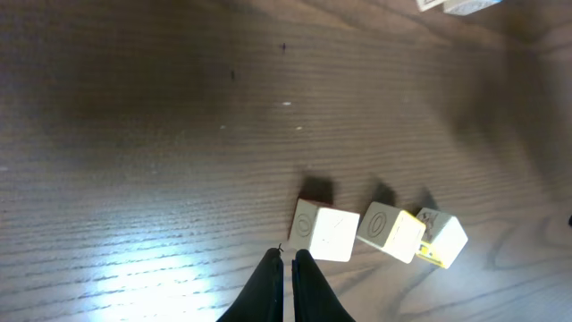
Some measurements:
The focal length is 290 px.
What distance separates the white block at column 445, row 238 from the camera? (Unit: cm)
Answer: ~22.0 centimeters.
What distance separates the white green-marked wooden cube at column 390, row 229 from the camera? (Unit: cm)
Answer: ~19.8 centimeters.
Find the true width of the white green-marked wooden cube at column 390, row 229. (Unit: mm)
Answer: ~42 millimeters.
